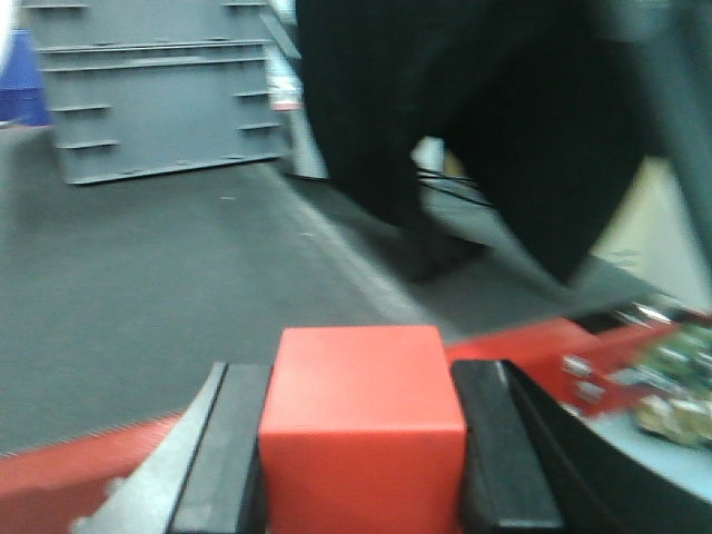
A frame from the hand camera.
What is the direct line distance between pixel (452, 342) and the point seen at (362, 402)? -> 49.1 centimetres or so.
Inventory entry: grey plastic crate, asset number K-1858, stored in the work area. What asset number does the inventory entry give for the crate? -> The asset number is K-1858.
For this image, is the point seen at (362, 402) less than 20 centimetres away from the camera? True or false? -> True.
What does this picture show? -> A gripper holds a red block above a dark grey surface, with a grey plastic panel or crate and a person in dark trousers in the background.
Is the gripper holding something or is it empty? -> Holding something
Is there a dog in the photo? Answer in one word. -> No
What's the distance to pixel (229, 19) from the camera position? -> That's 109.7 centimetres.
